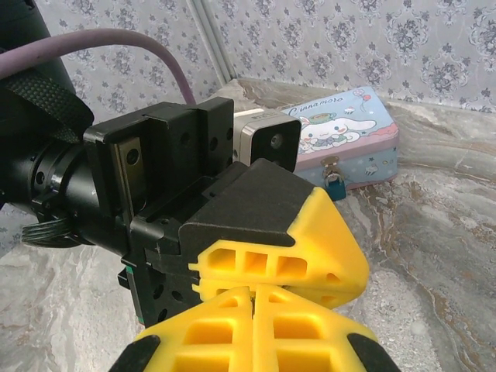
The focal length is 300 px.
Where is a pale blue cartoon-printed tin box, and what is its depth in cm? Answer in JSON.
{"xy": [349, 125], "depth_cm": 39.2}
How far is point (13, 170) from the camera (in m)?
0.143
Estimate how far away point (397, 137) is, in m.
0.358
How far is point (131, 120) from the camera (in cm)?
10.8
